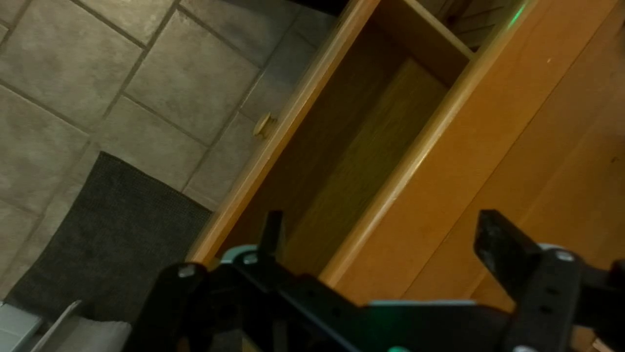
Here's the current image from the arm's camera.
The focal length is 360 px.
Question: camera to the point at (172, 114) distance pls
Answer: 1.136 m

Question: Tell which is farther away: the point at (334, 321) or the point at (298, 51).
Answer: the point at (298, 51)

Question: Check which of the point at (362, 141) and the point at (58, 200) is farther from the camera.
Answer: the point at (58, 200)

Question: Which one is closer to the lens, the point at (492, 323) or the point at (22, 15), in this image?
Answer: the point at (492, 323)

